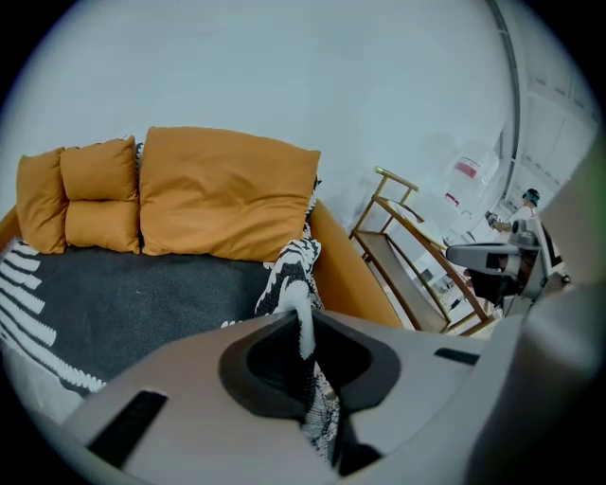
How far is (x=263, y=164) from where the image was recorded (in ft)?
1.10

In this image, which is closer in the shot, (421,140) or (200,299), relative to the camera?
(200,299)

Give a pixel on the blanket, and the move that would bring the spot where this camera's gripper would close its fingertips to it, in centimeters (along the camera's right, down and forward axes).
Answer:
(301, 318), offset (-0.9, 0.2, -1.4)

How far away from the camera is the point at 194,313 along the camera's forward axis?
267 mm

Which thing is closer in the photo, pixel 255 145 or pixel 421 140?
pixel 255 145

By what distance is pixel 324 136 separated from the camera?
47.4cm

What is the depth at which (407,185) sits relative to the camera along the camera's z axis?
63.7cm

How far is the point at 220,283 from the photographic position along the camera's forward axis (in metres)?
0.34

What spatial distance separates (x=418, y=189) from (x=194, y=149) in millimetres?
1018

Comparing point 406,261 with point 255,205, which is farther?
point 406,261

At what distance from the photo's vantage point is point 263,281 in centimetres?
39.1

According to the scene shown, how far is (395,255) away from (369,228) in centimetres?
26.8

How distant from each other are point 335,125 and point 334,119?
0.02 metres

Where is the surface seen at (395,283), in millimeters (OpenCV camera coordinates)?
(392, 180, 537)

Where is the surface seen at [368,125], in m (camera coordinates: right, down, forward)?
(0.273, -0.484, 0.471)

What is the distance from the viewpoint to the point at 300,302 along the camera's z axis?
3.92 inches

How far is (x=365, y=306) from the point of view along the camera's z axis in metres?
0.30

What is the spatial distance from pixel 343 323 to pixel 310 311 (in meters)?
0.03
